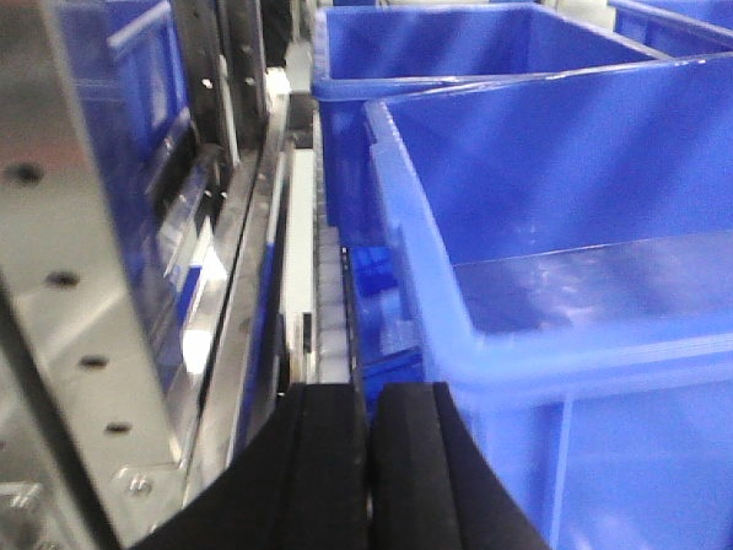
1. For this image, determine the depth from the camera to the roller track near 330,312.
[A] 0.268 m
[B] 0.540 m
[B]
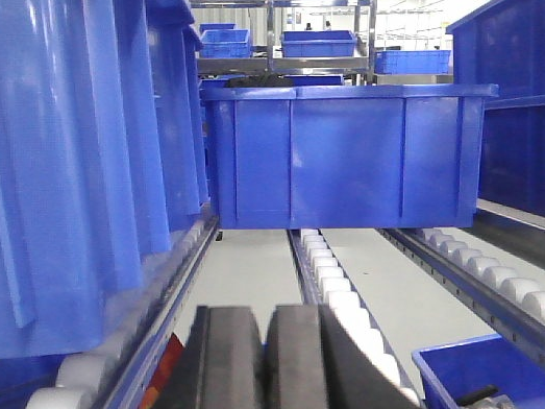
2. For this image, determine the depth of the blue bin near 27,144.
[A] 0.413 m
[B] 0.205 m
[B]
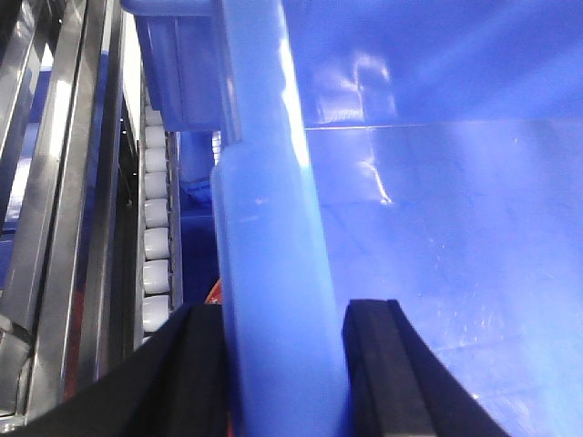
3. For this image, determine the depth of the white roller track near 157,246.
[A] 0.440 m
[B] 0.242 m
[A]
